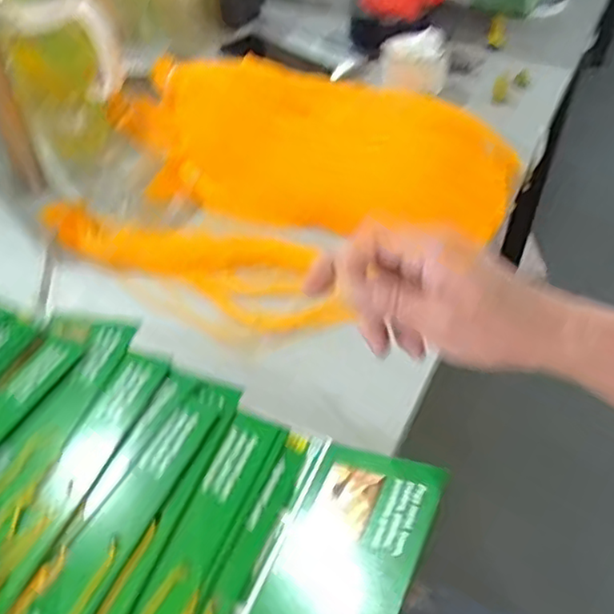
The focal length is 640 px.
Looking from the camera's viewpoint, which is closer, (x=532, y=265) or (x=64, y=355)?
(x=64, y=355)

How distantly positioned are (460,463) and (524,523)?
5.36 inches

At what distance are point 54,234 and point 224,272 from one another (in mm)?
179

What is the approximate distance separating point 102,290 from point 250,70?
280 millimetres

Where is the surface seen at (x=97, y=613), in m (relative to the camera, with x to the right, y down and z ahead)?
(-0.114, 0.166, 0.348)

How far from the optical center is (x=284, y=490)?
40.7 centimetres

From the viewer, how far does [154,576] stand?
14.27 inches

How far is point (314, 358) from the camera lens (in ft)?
1.773

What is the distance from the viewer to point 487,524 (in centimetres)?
104.9

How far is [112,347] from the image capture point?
1.512 feet

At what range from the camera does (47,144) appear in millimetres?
710

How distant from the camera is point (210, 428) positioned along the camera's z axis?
424mm

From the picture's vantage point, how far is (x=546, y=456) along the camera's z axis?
1023 mm

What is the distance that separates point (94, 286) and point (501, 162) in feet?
1.410

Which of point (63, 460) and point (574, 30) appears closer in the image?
point (63, 460)

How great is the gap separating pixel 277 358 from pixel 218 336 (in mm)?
59

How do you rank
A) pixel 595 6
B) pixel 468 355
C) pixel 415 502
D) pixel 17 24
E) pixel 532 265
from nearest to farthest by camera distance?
1. pixel 468 355
2. pixel 415 502
3. pixel 17 24
4. pixel 595 6
5. pixel 532 265

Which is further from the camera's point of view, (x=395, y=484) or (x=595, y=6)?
(x=595, y=6)

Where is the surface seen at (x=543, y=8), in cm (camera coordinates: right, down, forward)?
(35.9, -45.4, 97.2)

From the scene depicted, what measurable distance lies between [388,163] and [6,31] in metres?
0.394

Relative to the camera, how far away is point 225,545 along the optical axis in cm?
38.0

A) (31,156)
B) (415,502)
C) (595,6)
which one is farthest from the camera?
(595,6)

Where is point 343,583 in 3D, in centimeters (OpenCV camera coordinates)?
(2.0, 15.3, 35.7)
